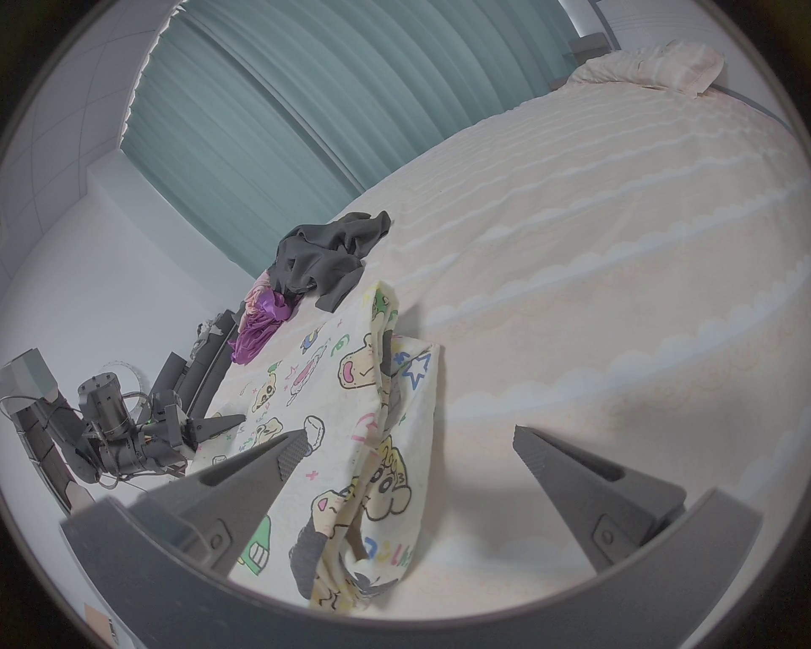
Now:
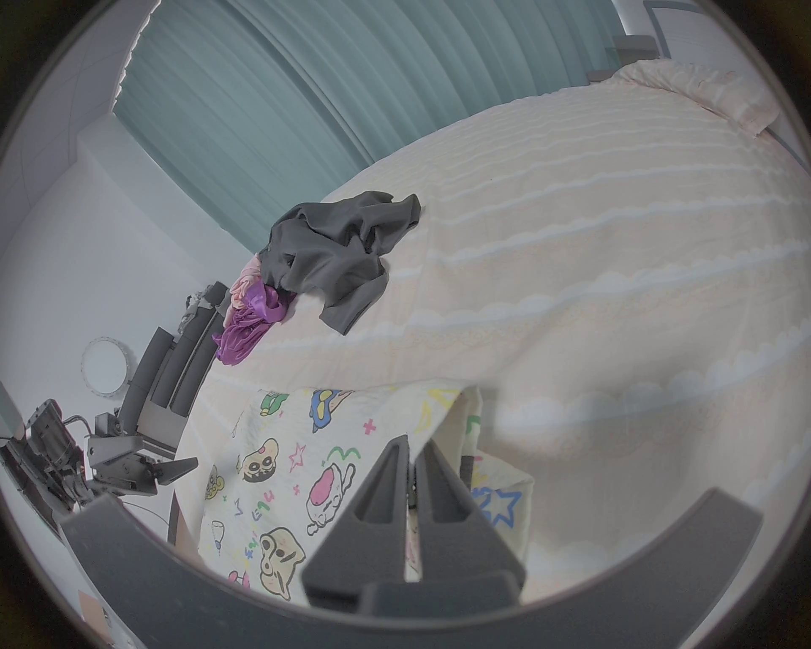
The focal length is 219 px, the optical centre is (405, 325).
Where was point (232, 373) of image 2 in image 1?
[245, 370]
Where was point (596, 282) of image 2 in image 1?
[488, 236]
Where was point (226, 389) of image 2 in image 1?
[240, 383]
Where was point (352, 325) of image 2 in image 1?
[338, 305]
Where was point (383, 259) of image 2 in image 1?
[362, 260]
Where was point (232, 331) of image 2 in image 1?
[246, 333]
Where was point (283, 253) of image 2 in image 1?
[287, 259]
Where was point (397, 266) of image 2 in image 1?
[370, 262]
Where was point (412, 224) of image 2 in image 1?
[383, 233]
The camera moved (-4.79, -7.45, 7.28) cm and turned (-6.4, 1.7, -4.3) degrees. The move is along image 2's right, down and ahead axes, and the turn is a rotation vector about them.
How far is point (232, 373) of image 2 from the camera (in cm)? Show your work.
In image 1: (245, 370)
Lens distortion: too large to triangulate
Depth ~ 39.8 cm
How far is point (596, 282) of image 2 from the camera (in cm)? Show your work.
In image 1: (488, 236)
Lens distortion: too large to triangulate
Depth ~ 12.0 cm
